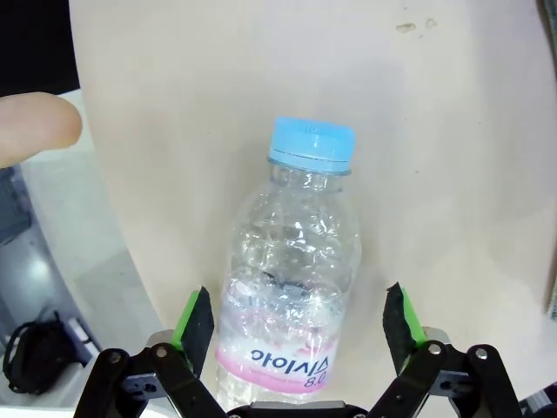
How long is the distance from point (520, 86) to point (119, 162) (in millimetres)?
217

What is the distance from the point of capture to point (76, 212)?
3.759 ft

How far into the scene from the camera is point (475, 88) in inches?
5.05

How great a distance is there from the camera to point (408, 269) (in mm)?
160

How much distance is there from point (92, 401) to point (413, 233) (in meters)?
0.156

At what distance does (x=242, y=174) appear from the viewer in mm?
148

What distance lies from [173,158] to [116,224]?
3.819 feet

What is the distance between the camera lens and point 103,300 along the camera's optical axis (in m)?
1.272

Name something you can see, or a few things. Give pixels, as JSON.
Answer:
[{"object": "clear bottle", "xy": [291, 288]}]

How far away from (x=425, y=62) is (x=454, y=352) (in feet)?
0.411

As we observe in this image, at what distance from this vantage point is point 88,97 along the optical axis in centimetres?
13.8

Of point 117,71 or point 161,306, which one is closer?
point 117,71

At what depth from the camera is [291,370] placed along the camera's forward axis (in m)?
0.123

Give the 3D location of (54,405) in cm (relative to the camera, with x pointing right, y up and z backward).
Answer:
(-116.8, -99.1, -110.2)

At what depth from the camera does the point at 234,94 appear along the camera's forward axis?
0.136 meters

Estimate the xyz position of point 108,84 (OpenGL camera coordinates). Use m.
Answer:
(-0.088, 0.066, -0.136)

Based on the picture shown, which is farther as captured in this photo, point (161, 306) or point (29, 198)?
point (29, 198)

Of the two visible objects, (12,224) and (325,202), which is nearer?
(325,202)
